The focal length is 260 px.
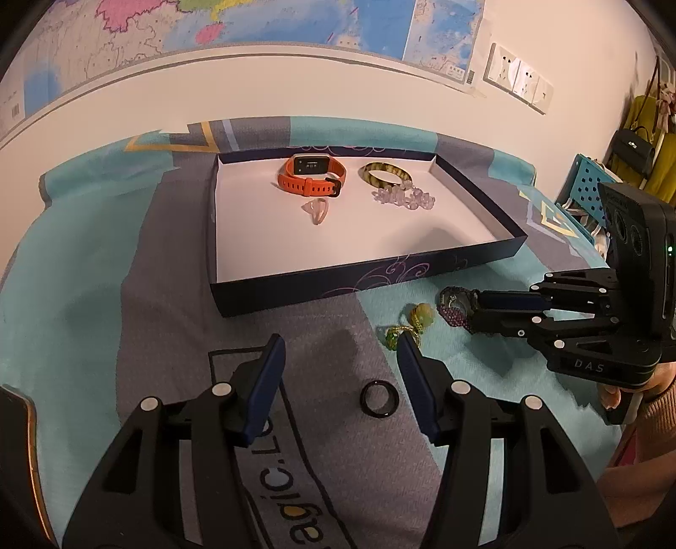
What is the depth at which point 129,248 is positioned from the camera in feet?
0.548

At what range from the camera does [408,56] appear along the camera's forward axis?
11.15 inches

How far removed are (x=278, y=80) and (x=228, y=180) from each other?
6.48 inches

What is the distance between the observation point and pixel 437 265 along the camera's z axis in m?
0.191

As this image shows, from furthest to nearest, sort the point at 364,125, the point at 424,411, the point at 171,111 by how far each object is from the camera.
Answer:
the point at 364,125 → the point at 171,111 → the point at 424,411

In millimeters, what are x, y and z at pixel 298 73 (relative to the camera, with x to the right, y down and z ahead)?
(-56, -269, 273)

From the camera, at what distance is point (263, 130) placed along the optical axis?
0.301 meters

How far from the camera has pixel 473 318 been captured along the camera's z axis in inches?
6.55

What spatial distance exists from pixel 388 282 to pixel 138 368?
17.7 centimetres

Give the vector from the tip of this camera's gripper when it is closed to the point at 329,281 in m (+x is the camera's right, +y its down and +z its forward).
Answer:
(-0.006, -0.029, 0.027)

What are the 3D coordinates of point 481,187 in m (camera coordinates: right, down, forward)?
(0.229, -0.137, 0.359)

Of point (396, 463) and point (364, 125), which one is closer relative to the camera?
point (396, 463)

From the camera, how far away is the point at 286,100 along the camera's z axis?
0.297m

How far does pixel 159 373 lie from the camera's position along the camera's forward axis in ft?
0.370

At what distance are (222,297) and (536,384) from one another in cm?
22.8

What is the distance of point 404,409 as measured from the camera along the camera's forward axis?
128mm

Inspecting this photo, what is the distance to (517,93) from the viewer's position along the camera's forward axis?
349 millimetres

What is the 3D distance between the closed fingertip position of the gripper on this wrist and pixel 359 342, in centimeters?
2.8

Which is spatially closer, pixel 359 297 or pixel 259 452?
pixel 259 452

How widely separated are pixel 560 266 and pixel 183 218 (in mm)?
447

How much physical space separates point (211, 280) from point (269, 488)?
0.367ft

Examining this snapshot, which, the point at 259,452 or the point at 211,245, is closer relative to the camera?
the point at 259,452

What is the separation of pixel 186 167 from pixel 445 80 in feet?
1.383

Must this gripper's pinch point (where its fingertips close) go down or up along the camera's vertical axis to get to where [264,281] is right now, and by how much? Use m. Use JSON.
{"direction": "up", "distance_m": 0.030}

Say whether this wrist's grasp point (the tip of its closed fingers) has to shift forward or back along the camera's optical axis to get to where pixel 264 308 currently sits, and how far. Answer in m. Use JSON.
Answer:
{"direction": "forward", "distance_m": 0.024}

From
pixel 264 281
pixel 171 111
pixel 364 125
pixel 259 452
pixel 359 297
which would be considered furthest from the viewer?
pixel 364 125

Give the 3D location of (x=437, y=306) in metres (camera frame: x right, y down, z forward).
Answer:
(0.073, 0.026, 0.183)
